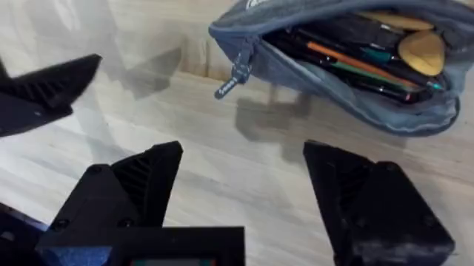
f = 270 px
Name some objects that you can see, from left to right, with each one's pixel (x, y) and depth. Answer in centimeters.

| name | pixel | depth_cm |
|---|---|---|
| gray pencil case | [239, 32] | 22.4 |
| orange pencil | [344, 58] | 24.9 |
| black pen | [387, 90] | 25.5 |

